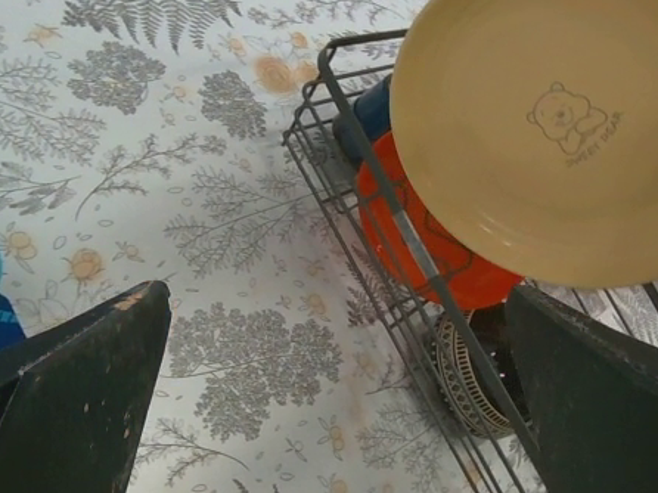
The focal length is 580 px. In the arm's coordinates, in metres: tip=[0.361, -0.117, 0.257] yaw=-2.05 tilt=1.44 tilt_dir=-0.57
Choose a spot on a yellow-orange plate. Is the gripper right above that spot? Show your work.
Yellow-orange plate: pixel (568, 114)
Where the gripper would land: (90, 436)
Offset right in the image ≈ 0.162 m
Offset up in the image ≈ 0.156 m
Image right, in the arm's axes = (cos(yaw), sin(yaw)) = (cos(-2.05), sin(-2.05)) = (-0.461, -0.887)
Image up, in the arm's axes = (-sin(yaw), cos(yaw)) = (0.887, -0.461)
Move = offset right · image right + offset up · image up = 0.162 · (-0.461, -0.887) + 0.156 · (0.887, -0.461) = (0.064, -0.216) m
New position = tip + move = (0.361, -0.117) + (0.064, -0.216) = (0.425, -0.333) m
Distance to move = √(0.064² + (-0.216)²) = 0.225 m
Lined up (within 0.02 m)? 0.225 ≥ 0.02, so no
